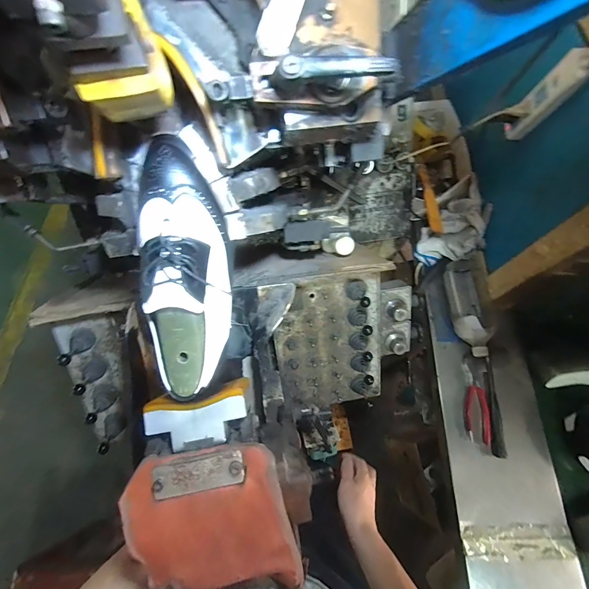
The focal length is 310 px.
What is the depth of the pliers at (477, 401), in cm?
70.1
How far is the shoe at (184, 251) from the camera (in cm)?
32.8
